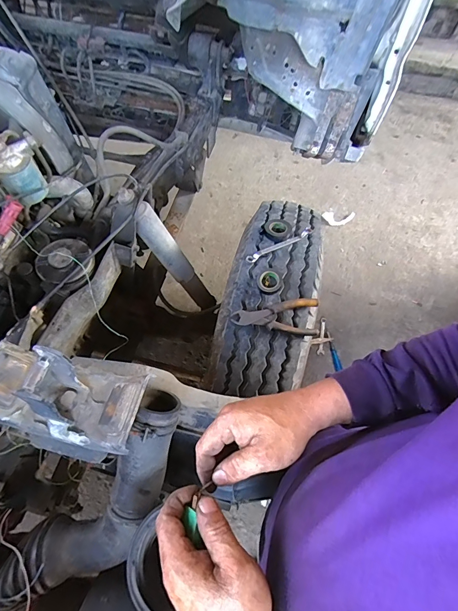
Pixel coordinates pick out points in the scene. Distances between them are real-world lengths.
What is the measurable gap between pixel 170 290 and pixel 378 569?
50.85 inches

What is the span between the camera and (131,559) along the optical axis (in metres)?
0.439

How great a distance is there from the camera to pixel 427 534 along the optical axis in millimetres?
211

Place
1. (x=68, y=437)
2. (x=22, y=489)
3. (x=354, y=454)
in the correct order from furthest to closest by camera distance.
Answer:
(x=22, y=489) → (x=68, y=437) → (x=354, y=454)

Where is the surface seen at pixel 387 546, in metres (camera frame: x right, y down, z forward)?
(0.104, 0.158, 0.230)

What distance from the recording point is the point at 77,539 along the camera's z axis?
560mm

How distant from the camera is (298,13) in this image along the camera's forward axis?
0.714 metres

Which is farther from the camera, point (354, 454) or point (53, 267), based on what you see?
point (53, 267)

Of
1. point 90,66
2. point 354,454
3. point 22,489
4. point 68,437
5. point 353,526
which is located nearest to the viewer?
point 353,526

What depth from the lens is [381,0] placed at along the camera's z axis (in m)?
0.656

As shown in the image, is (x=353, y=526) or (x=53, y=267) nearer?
(x=353, y=526)

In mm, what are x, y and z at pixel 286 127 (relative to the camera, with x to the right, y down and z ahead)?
(209, -654, 1285)

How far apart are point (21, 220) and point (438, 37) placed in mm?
2285

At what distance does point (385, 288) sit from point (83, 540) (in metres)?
1.384

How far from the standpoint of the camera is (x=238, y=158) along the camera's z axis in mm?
1677

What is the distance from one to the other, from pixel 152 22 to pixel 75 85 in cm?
36.1

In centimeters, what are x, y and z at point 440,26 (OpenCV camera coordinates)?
(111.9, -147.7, 185.8)

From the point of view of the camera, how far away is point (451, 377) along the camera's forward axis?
35.3cm

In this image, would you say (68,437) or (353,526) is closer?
(353,526)

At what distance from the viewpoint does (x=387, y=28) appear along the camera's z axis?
70.3 cm

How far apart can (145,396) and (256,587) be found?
31.7cm

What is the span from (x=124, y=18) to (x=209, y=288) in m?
0.921

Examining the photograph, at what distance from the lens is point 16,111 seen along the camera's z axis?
29.63 inches
